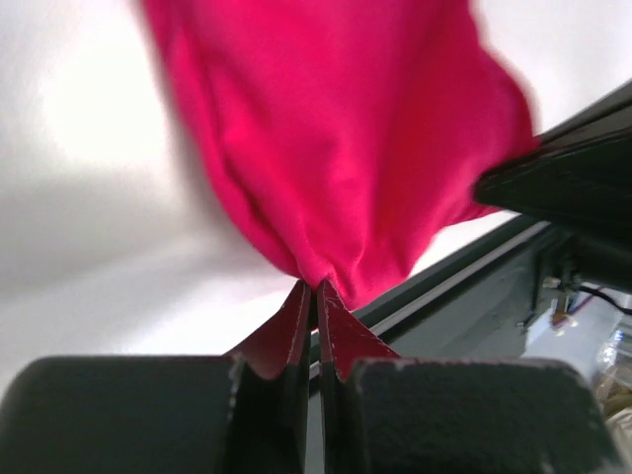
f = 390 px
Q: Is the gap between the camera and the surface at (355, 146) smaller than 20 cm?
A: yes
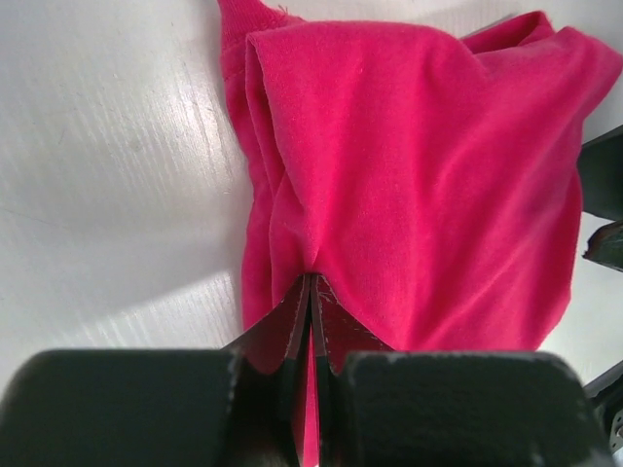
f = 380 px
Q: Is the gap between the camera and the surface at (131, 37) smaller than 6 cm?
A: no
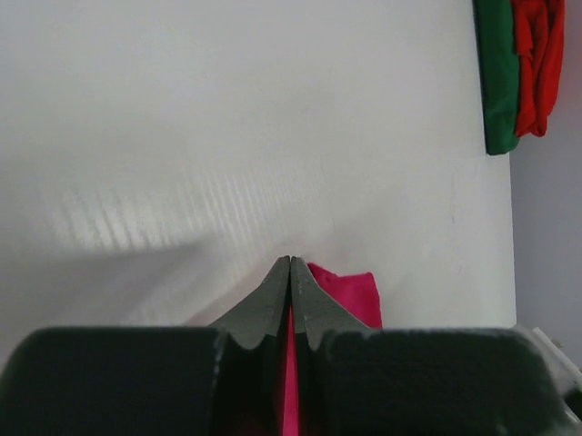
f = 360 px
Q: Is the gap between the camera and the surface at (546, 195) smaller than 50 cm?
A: no
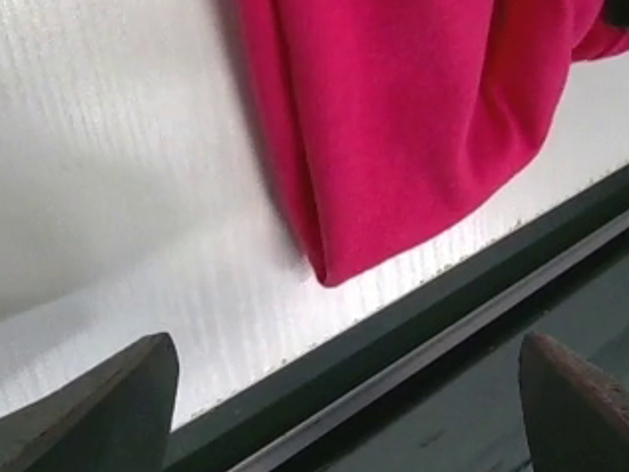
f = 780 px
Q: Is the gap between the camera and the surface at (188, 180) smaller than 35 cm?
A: yes
